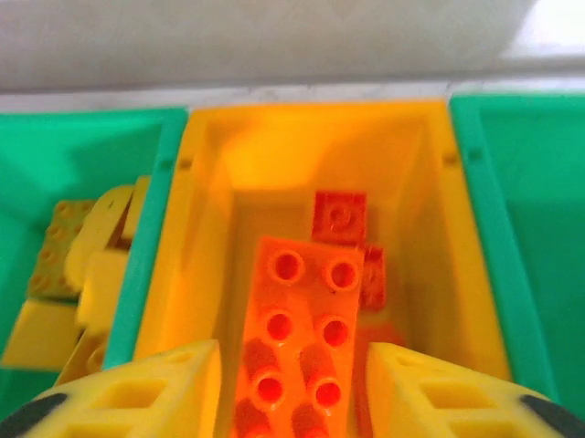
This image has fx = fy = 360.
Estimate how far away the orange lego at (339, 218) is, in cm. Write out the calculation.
Physical size ≈ 2.9 cm
Edges: (313, 217), (365, 219)
Size in the image = √((365 - 313)² + (219 - 217)²) = 52 px
Depth = focal length × physical size / size in the image = 360 × 2.9 / 52 = 20.1 cm
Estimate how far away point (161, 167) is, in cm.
16.0
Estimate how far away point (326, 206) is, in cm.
20.6
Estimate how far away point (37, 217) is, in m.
0.224
